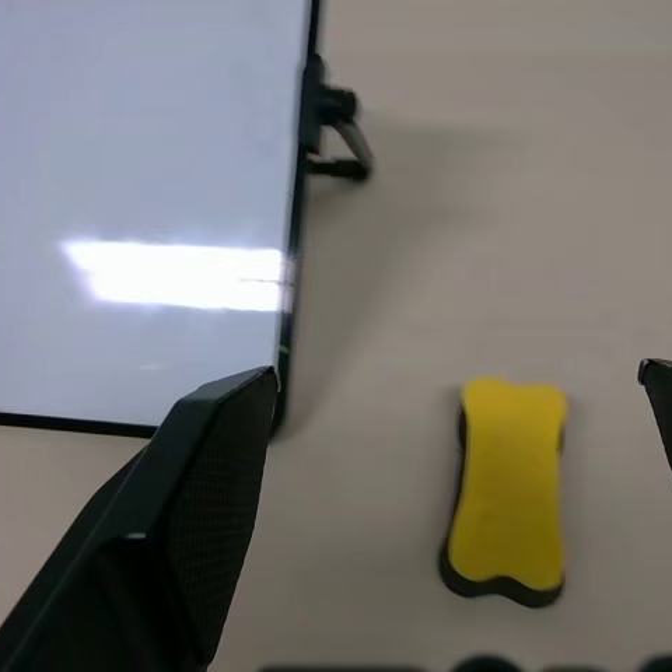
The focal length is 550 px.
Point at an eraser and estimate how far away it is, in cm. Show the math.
Position in the image: (507, 485)
Endpoints: (498, 595), (526, 384)
Apparent span = sqrt((526 - 498)^2 + (595 - 384)^2) = 213 px
Physical span: about 7.2 cm
Distance = focal length * physical span / apparent span = 550 * 7.2 / 213 = 18.6 cm
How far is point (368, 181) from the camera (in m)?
0.293
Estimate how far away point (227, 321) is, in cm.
20.5
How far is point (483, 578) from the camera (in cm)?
16.3
